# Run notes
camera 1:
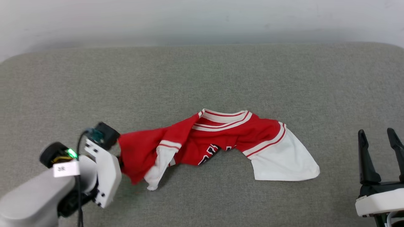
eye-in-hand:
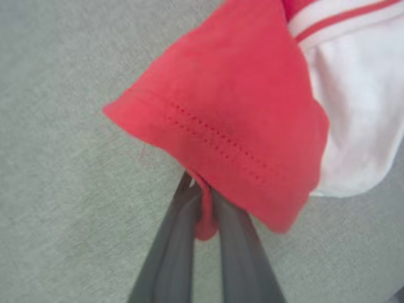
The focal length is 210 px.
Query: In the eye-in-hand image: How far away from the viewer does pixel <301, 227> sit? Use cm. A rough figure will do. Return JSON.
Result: {"estimate_cm": 14}
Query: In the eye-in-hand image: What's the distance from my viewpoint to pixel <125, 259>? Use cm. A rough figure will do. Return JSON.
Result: {"estimate_cm": 14}
